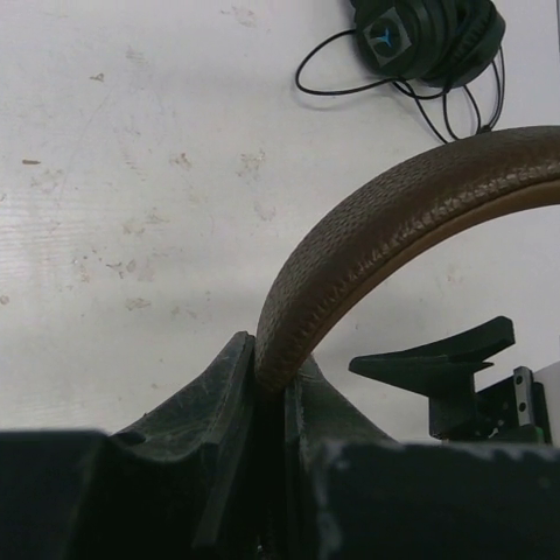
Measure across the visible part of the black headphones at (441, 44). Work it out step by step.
Real span ≈ 14.9 cm
Opposite edges: (357, 44), (499, 44)
Span in the image = 499 − 357 = 142 px
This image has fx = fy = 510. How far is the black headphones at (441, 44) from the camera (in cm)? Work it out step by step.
Distance from the camera = focal length × real span / span in the image = 510 × 14.9 / 142 = 53.5 cm
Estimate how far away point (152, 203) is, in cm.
44.4
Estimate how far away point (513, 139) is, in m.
0.10
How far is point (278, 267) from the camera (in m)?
0.50
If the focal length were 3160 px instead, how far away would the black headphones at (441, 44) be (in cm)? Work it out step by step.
Distance from the camera = focal length × real span / span in the image = 3160 × 14.9 / 142 = 331.6 cm
